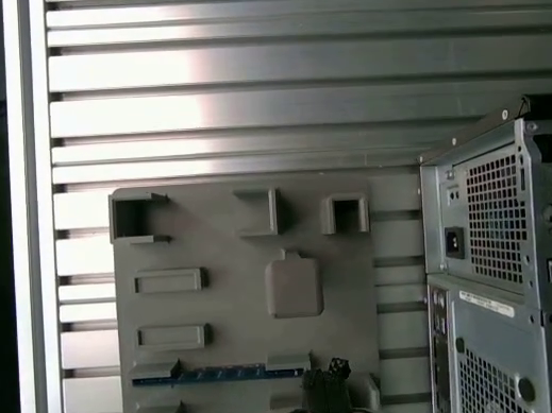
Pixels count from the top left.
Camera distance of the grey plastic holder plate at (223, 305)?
13.9in
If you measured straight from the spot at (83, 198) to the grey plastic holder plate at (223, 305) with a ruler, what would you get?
6.0in
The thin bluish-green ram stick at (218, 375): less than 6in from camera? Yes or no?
no
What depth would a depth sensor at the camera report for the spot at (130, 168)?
14.6in
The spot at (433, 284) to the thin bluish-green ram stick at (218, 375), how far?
7.4in
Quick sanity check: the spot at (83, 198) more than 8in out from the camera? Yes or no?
yes
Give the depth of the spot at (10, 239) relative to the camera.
47.8in
